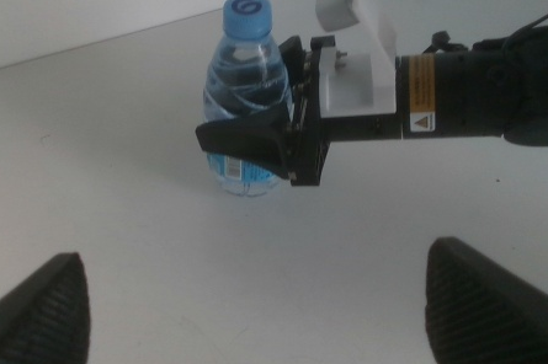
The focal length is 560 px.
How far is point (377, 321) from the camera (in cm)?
40.7
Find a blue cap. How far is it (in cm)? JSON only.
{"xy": [246, 7], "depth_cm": 35.3}
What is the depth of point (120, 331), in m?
0.40
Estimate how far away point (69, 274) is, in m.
0.10
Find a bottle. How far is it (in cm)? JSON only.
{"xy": [246, 86], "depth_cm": 37.0}
